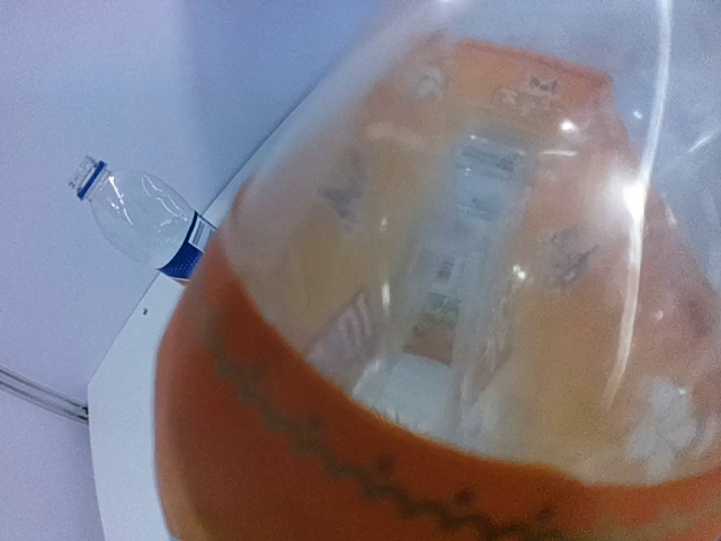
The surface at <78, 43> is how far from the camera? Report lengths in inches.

15.6

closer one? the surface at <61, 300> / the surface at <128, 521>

surface at <128, 521>

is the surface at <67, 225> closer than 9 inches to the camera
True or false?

False

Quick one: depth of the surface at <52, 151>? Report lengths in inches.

17.2

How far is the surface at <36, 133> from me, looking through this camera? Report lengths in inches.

16.2

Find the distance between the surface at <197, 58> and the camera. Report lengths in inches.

20.2

